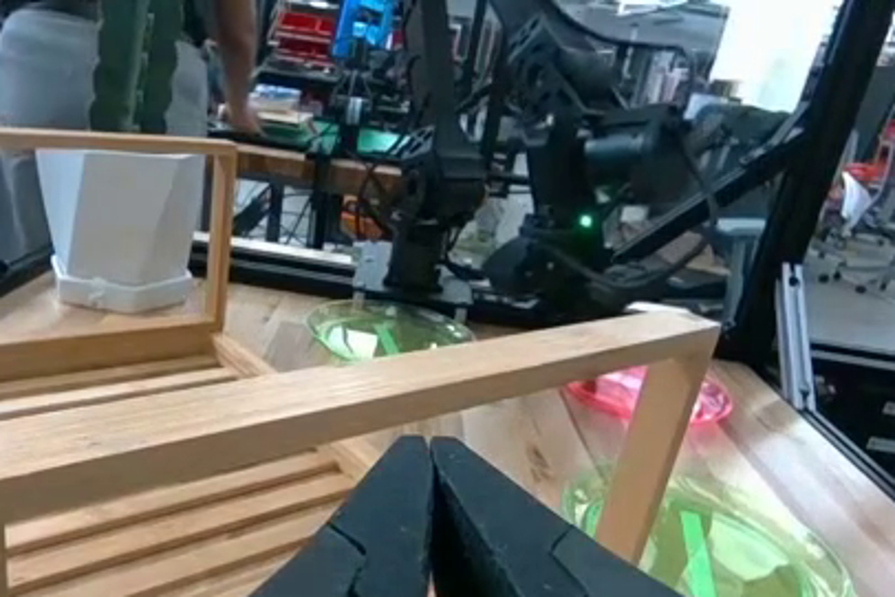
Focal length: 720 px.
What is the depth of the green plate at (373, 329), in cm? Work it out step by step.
Physical span ≈ 16.2 cm
Opposite edges: (311, 331), (470, 331)
Span in the image = 470 - 311 = 159 px
Distance from the camera = focal length × physical span / span in the image = 720 × 16.2 / 159 = 73.4 cm
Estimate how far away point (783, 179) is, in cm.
70.1
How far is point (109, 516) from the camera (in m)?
0.376
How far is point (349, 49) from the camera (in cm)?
318.3
